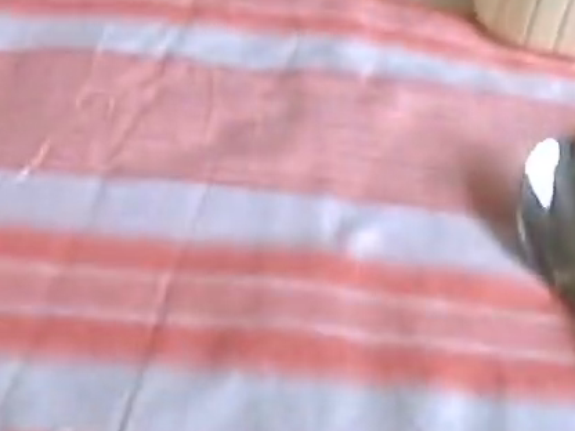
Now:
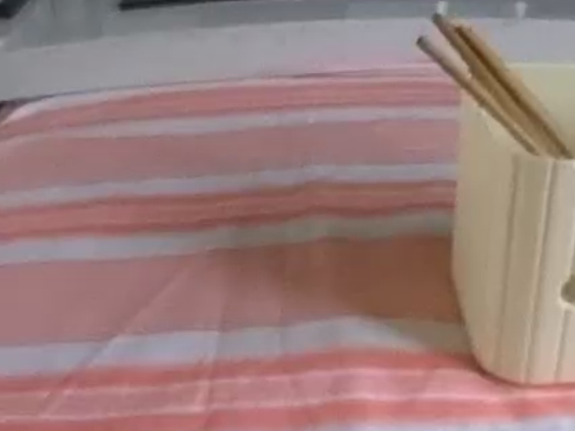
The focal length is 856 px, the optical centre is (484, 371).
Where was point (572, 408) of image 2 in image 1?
[566, 75]
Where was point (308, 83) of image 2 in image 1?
out of view
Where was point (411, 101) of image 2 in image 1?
out of view
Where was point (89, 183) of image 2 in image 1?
out of view
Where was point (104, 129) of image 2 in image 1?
out of view
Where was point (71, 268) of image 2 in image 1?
out of view
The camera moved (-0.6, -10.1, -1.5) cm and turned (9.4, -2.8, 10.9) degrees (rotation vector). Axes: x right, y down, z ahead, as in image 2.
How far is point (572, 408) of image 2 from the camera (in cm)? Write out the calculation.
Match in image 1: (566, 75)
Lens distortion: too large to triangulate
Depth by eye ≈ 41.6 cm
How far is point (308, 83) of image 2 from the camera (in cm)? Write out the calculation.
Match in image 1: out of view, so can't triangulate
Depth by eye ≈ 71.4 cm
